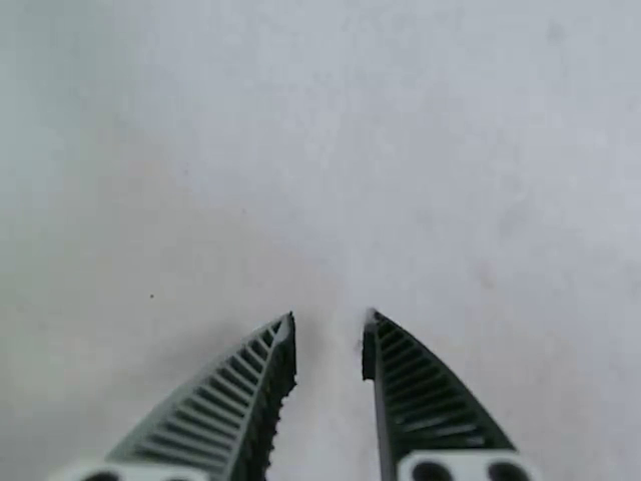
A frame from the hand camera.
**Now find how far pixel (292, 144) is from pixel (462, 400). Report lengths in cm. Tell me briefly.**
About 9.5 cm apart.

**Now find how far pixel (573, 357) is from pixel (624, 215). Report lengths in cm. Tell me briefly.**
About 5.0 cm apart.

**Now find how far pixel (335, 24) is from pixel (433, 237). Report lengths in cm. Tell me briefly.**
About 8.0 cm apart.

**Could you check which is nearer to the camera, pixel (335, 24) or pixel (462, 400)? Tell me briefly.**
Going with pixel (462, 400).

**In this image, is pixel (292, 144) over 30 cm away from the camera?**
no

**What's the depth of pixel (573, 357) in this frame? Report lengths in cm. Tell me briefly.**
Depth: 14.5 cm.

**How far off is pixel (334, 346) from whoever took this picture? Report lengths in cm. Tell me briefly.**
It's about 14.5 cm away.

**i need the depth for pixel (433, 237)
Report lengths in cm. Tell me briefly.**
Close to 14.9 cm.

